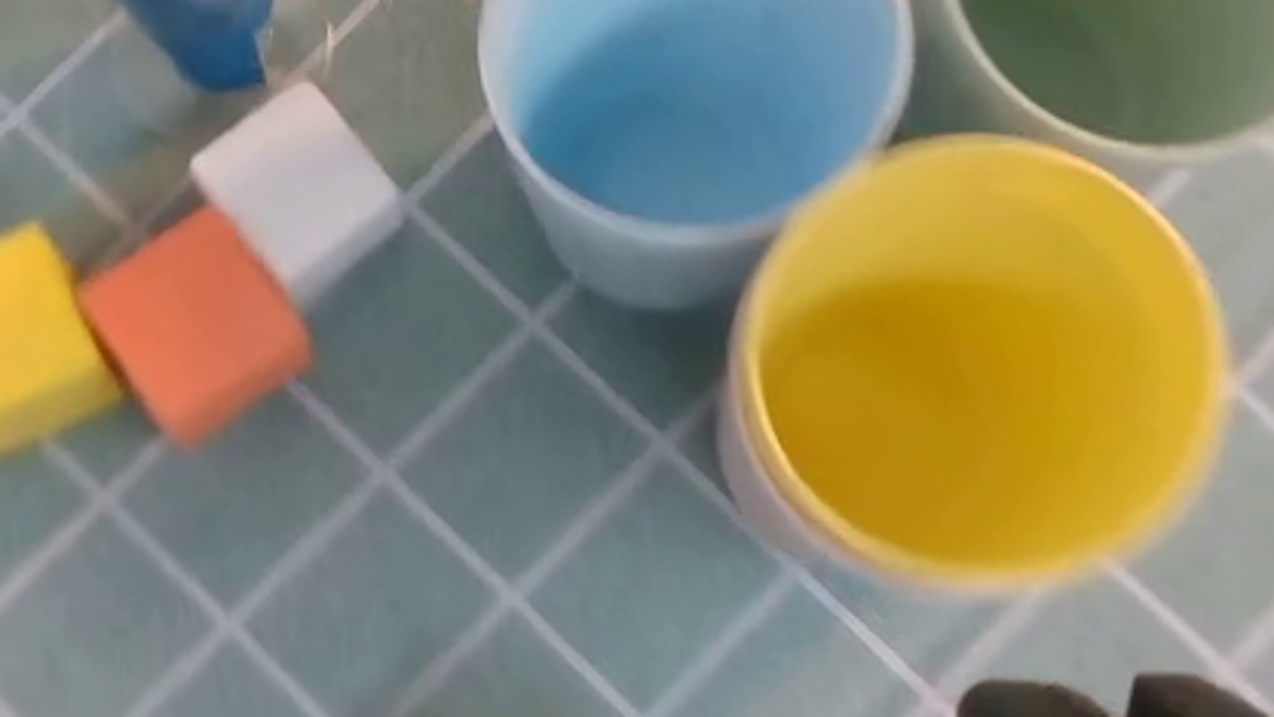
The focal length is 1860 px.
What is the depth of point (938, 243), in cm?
35.5
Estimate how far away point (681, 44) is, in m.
0.404
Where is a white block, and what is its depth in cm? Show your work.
Position in the image: (292, 173)
Edges: (241, 122), (362, 257)
Size in pixels = sqrt((362 - 241)^2 + (257 - 122)^2) = 181 px
Actual size: about 4.0 cm
Distance from the camera = focal length * actual size / size in pixels = 1860 * 4.0 / 181 = 41.1 cm
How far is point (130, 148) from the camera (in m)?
0.433
